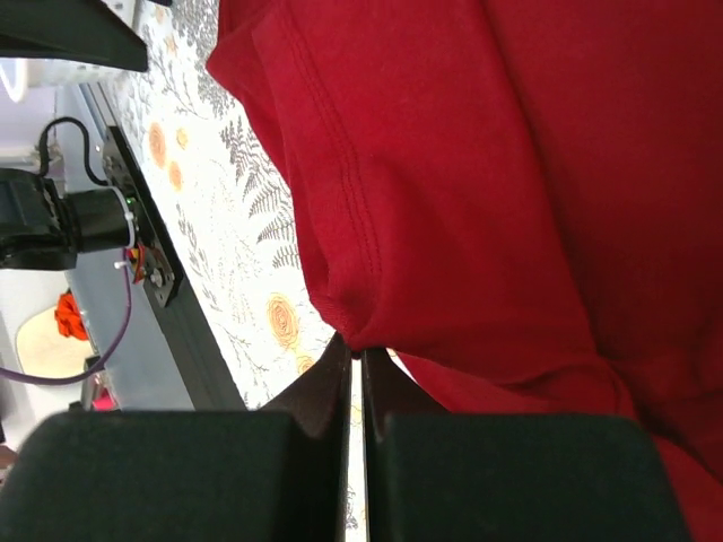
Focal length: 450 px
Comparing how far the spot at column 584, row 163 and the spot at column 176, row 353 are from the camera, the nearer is the spot at column 584, row 163.
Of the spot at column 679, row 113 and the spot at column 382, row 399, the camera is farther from the spot at column 679, row 113.
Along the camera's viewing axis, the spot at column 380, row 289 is 14 centimetres out.
